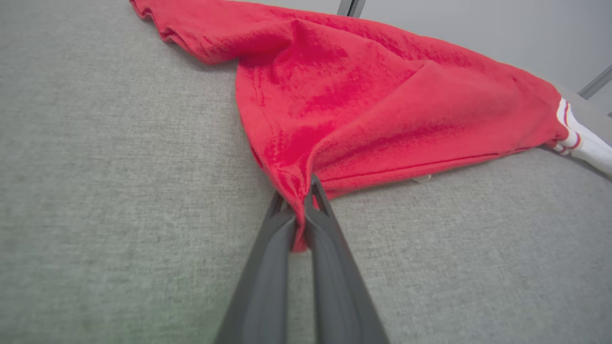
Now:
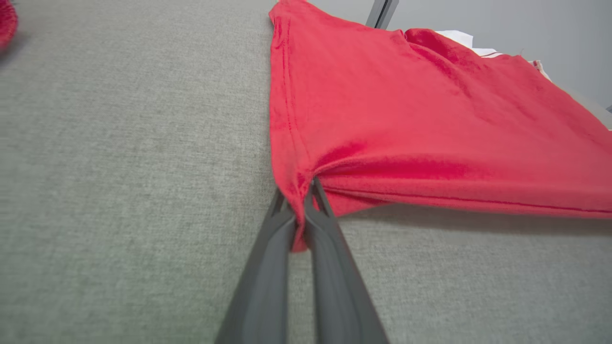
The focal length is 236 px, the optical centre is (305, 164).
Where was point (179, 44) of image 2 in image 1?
[76, 62]
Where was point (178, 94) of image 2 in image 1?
[56, 144]
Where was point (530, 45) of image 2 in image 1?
[504, 32]
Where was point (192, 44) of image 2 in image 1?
[96, 60]
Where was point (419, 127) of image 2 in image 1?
[394, 159]
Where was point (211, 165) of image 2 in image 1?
[88, 265]
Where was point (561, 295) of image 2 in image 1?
out of view
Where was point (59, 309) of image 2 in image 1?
out of view
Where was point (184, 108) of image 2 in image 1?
[60, 167]
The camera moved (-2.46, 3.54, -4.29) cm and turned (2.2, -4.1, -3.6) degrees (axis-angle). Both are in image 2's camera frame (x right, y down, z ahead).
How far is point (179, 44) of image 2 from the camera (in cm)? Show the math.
Same point in image 1: (76, 62)
Lens distortion: too large to triangulate
Depth ≈ 20.3 cm
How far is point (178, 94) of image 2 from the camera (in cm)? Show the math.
Same point in image 1: (56, 144)
Lens distortion: too large to triangulate
Depth ≈ 16.0 cm
